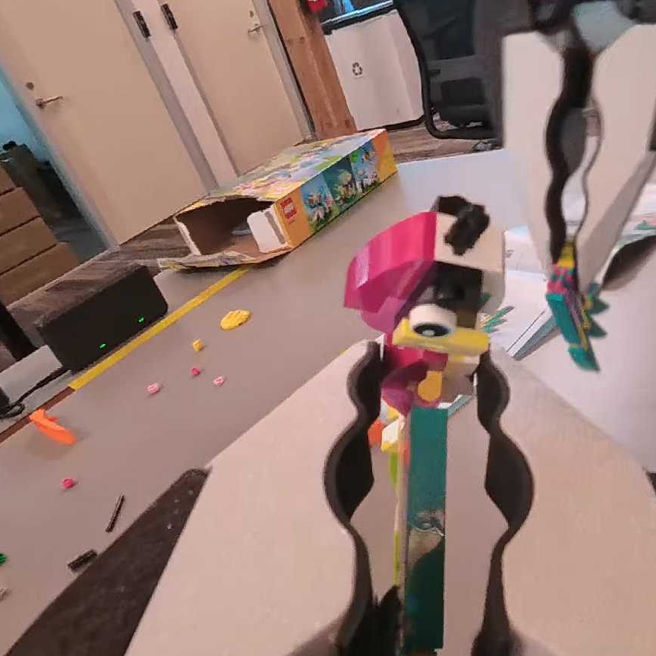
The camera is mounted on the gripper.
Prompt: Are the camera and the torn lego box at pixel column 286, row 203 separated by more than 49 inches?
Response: No

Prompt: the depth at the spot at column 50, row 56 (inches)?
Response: 168.3 inches

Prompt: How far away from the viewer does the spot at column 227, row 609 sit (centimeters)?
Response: 7.2 centimeters

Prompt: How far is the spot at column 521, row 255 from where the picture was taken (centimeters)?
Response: 51.4 centimeters

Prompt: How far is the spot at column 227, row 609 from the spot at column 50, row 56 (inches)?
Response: 187.8 inches

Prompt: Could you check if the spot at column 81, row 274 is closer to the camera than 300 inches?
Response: Yes

